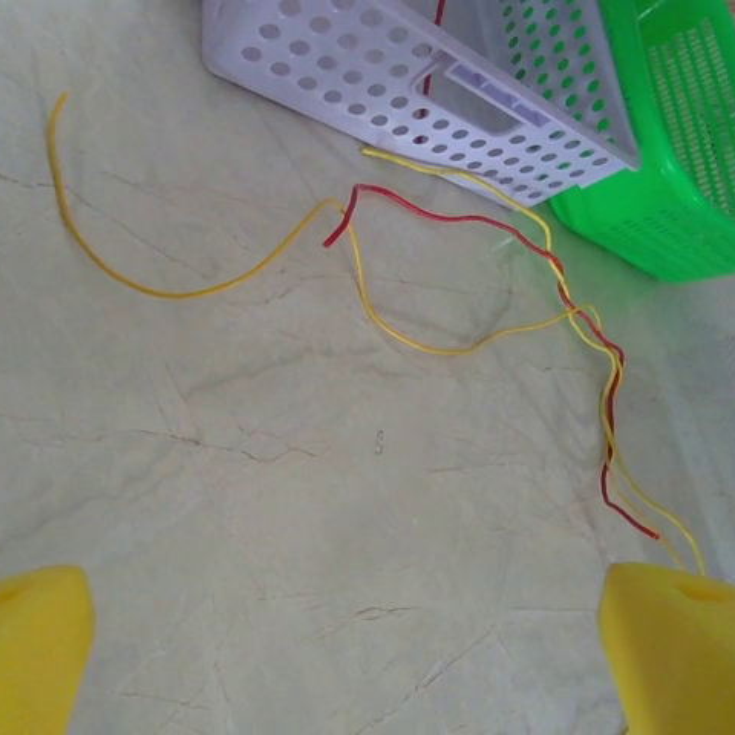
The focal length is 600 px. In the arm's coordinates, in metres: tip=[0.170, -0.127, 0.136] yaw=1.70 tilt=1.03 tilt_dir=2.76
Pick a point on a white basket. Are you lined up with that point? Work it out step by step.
White basket: at (521, 111)
Going straight down, the gripper lands at: (86, 608)
Gap right in the image ~ 0.147 m
Gap up in the image ~ 0.223 m
Image right, in the arm's axes = (cos(yaw), sin(yaw)) = (cos(1.70), sin(1.70)) = (-0.129, 0.992)
Image up, in the arm's axes = (-sin(yaw), cos(yaw)) = (-0.992, -0.129)
Move = gap right * image right + gap up * image up = 0.147 * (-0.129, 0.992) + 0.223 * (-0.992, -0.129) = (-0.240, 0.117) m
New position = tip + move = (0.170, -0.127) + (-0.240, 0.117) = (-0.070, -0.010) m
Distance to move = sqrt((-0.240)**2 + 0.117**2) = 0.267 m
Lined up (within 0.02 m)? 0.267 >= 0.02, so no
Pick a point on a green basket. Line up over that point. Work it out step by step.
Green basket: at (705, 210)
Going straight down, the gripper lands at: (86, 608)
Gap right in the image ~ 0.300 m
Gap up in the image ~ 0.223 m
Image right, in the arm's axes = (cos(yaw), sin(yaw)) = (cos(1.70), sin(1.70)) = (-0.129, 0.992)
Image up, in the arm's axes = (-sin(yaw), cos(yaw)) = (-0.992, -0.129)
Move = gap right * image right + gap up * image up = 0.300 * (-0.129, 0.992) + 0.223 * (-0.992, -0.129) = (-0.260, 0.269) m
New position = tip + move = (0.170, -0.127) + (-0.260, 0.269) = (-0.090, 0.142) m
Distance to move = sqrt((-0.260)**2 + 0.269**2) = 0.374 m
Lined up before moving (within 0.02 m)? 0.374 >= 0.02, so no
